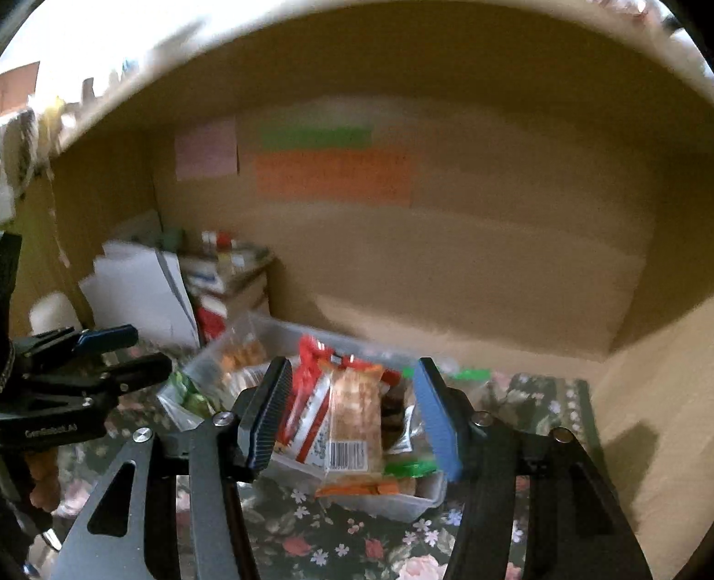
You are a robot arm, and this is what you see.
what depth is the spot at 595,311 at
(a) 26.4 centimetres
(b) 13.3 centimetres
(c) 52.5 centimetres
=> a
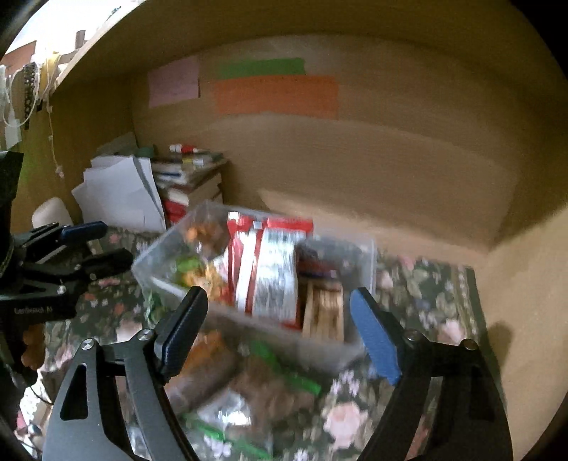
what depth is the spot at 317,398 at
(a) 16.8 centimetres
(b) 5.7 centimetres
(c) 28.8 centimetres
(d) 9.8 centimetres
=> a
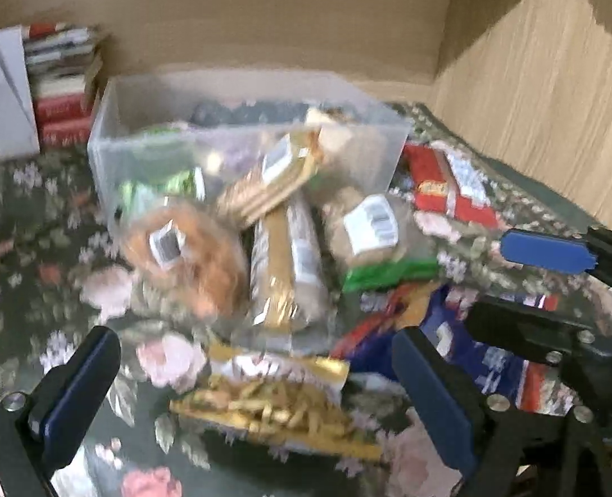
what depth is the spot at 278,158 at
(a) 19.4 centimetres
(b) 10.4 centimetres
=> a
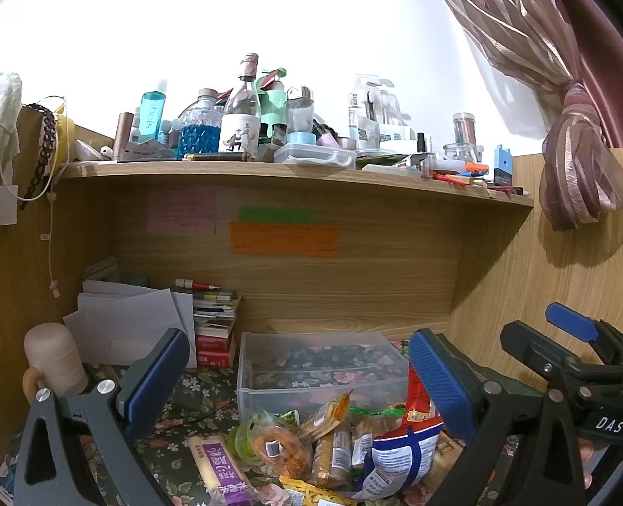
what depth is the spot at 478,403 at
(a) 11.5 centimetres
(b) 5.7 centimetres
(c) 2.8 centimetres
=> b
